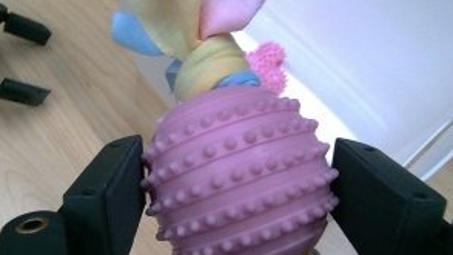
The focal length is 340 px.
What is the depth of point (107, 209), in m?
0.072
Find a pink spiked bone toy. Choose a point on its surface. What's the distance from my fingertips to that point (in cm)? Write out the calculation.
Where the fingertips would meet: pixel (237, 169), depth ≈ 11.2 cm
Pink spiked bone toy: pixel (236, 181), depth ≈ 7.8 cm
Ahead = object depth − fingertip depth = 7.8 − 11.2 = -3.4 cm
Right of the fingertips ≈ -0.3 cm
Down from the fingertips ≈ 0.1 cm
Distance = √(ahead² + right² + down²) = √((-3.4)² + (-0.3)² + 0.1²) = 3.4 cm
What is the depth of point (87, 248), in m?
0.073
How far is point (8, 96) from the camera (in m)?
0.297
